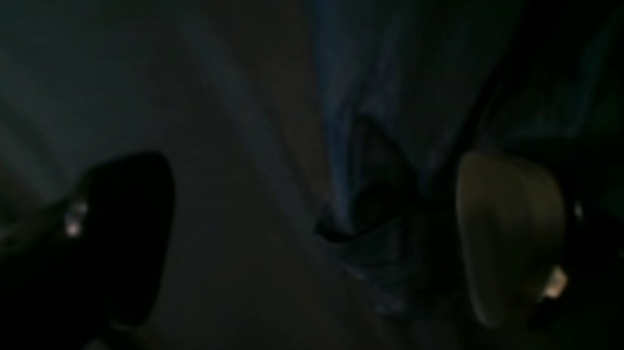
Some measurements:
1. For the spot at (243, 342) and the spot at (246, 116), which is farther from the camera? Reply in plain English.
The spot at (243, 342), I'd say.
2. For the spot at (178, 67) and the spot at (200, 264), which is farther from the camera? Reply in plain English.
The spot at (200, 264), I'd say.
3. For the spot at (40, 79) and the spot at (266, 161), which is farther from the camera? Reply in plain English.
The spot at (40, 79), I'd say.
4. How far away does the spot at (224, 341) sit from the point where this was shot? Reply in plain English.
31.6 centimetres.
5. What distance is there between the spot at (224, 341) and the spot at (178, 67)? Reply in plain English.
That's roughly 20.5 centimetres.
